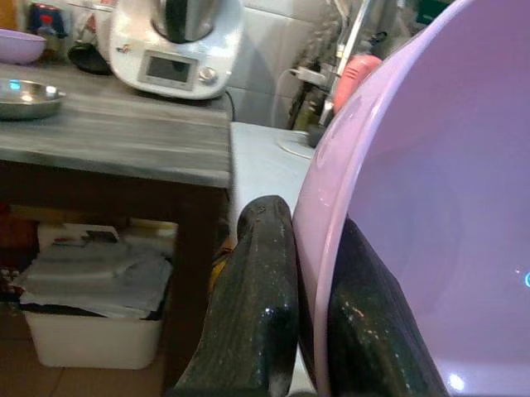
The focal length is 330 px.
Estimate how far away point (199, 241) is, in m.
0.505
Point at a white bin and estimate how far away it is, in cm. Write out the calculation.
Pixel: (90, 339)
Edges: (32, 338), (156, 346)
Span in the image = sqrt((156 - 32)**2 + (346 - 338)**2) = 124 px
Real span ~ 31.7 cm
Distance = focal length * real span / span in the image = 330 * 31.7 / 124 = 84.4 cm
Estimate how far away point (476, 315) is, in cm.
13.5
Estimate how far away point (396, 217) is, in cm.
12.0
